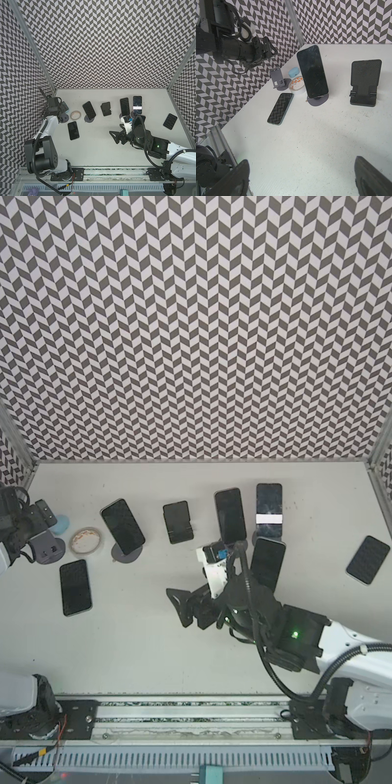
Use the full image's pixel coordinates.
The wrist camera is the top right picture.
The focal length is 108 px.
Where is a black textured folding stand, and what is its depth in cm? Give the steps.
Pixel: (365, 76)
Opposite edges: (362, 105), (367, 60)
Size in the image = sqrt((367 - 362)^2 + (105 - 60)^2) = 45 px
Physical size ≈ 12.4 cm
Depth = focal length * physical size / size in the image = 108 * 12.4 / 45 = 29.8 cm
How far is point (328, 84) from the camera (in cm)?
44.8
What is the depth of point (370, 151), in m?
0.263
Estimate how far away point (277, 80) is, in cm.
51.2
